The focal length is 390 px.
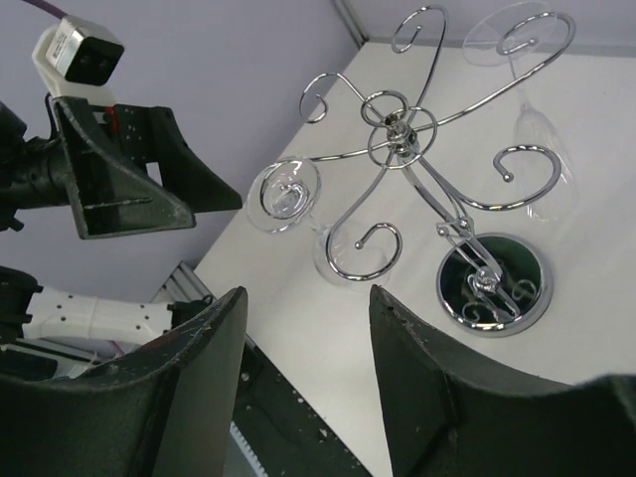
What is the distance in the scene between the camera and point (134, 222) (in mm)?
277

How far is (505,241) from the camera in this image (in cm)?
53.0

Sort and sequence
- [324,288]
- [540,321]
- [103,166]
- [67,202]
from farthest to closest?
[324,288] → [540,321] → [67,202] → [103,166]

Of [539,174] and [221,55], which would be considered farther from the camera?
[221,55]

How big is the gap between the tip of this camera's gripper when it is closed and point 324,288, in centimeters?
53.6

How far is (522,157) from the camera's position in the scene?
1.935 ft

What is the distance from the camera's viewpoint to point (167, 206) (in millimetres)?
269

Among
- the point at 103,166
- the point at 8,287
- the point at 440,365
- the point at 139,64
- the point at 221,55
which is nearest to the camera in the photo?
the point at 440,365

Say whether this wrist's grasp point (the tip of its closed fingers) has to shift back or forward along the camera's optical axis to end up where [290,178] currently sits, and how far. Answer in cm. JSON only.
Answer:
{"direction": "forward", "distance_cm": 17.0}

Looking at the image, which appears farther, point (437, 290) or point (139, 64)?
point (139, 64)

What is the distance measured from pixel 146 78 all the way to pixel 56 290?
434mm

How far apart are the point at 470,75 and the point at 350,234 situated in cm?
37.7

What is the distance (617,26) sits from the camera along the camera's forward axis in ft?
1.893

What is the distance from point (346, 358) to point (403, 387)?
52.3 centimetres

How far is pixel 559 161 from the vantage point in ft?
1.824

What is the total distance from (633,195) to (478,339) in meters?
0.264

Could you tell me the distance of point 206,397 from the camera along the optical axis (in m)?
0.091

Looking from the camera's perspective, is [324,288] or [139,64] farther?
[139,64]

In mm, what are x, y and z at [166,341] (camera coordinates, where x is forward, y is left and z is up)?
(91, 36, -23)

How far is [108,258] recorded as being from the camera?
0.841 meters

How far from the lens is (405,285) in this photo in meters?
0.598

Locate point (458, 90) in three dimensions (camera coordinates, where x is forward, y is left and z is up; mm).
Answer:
(723, -263, 282)

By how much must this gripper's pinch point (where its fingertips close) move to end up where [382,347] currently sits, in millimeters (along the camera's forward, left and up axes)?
(-27, -24, -13)

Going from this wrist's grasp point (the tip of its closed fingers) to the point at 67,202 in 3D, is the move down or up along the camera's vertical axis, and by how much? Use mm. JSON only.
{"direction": "up", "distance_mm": 54}

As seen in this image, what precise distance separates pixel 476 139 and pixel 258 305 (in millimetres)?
490

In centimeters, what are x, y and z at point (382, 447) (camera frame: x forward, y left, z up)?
(50.7, -8.4, -27.0)

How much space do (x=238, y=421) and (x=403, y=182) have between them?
496 mm
